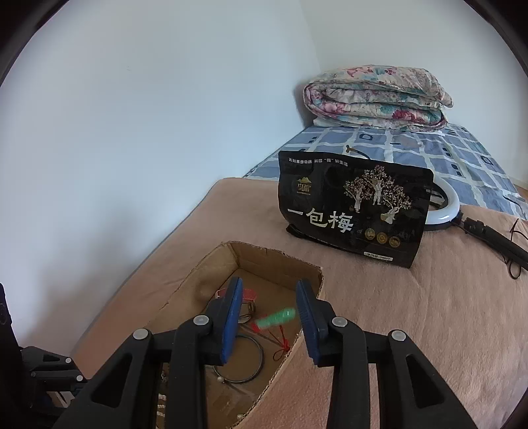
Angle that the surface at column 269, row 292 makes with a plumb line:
89 degrees
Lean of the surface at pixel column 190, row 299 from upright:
9 degrees
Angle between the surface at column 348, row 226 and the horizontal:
66 degrees
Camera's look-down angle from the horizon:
35 degrees
